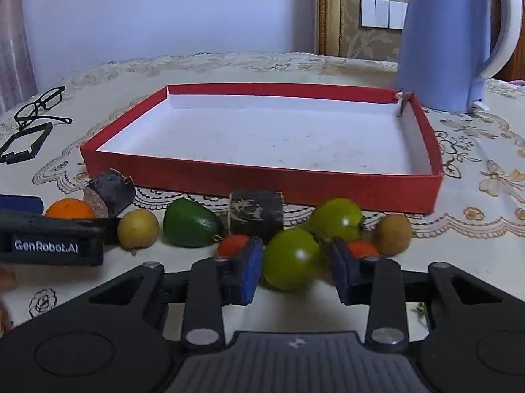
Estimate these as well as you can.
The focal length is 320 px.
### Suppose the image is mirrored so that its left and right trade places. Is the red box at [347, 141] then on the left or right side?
Left

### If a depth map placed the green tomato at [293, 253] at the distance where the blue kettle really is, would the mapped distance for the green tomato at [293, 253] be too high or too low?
Too high

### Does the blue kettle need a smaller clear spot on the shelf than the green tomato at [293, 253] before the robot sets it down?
No

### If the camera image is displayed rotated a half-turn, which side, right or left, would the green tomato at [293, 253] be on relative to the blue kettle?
Right

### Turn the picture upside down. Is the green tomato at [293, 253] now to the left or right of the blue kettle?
Right

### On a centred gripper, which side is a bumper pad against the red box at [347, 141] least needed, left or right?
Left

